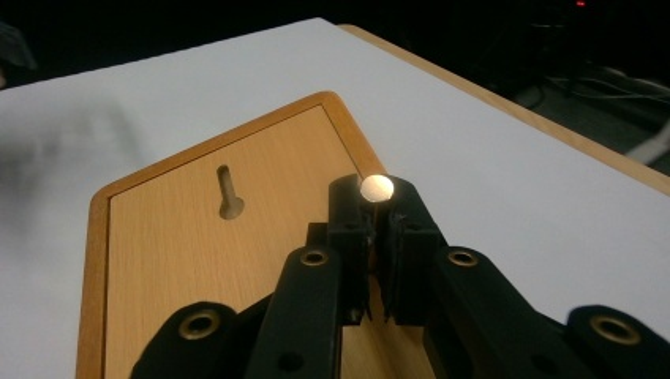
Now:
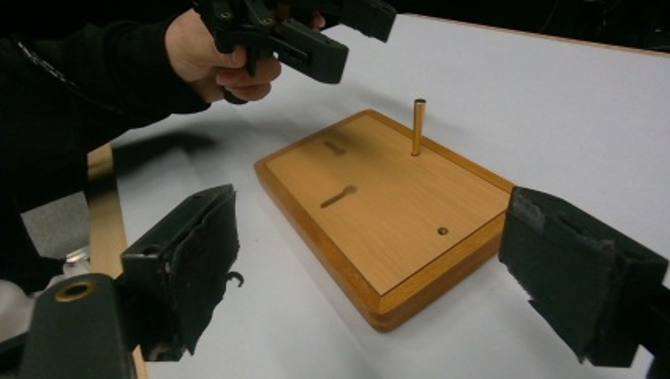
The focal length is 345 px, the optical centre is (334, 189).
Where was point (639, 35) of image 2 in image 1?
[573, 66]
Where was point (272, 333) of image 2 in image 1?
out of view
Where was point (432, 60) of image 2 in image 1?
[359, 104]
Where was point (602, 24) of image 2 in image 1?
[545, 50]
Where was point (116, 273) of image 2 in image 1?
out of view
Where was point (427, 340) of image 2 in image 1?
out of view
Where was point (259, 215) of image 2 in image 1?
hidden
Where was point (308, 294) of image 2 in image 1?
out of view
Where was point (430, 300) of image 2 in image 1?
out of view
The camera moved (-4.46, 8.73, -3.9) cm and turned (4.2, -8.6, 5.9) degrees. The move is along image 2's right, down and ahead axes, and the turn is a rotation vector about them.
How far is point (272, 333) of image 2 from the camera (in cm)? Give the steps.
Match in image 1: out of view, so can't triangulate
Depth ≈ 18.8 cm
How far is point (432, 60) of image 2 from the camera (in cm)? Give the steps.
Match in image 1: (359, 104)
Lens distortion: small
Without the rotation = (359, 104) rotated by (-4.2, 8.6, -5.9) degrees = (403, 124)
Parallax in y = 124 - 60 = 64 px
Pixels from centre = 124 - 189 = -65 px
Depth = (focal length * move down - pixels from centre * move ahead) / parallax = (345 * 8.73 - (-65) * (-3.9)) / 64 = (3011.85 - 253.5) / 64 = 2758.35 / 64 = 43.1 cm
